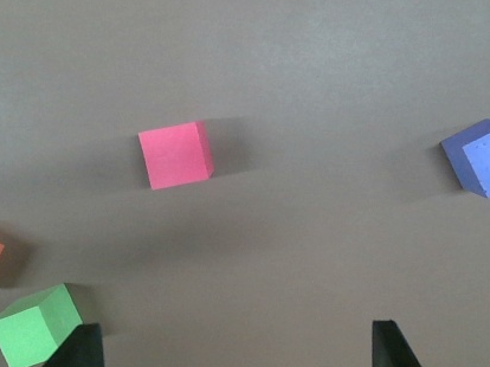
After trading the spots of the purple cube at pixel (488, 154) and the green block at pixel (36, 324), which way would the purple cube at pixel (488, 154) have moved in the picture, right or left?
left
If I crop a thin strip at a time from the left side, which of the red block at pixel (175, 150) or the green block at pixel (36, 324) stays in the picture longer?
the red block
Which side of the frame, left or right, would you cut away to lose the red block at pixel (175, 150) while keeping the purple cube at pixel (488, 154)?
left
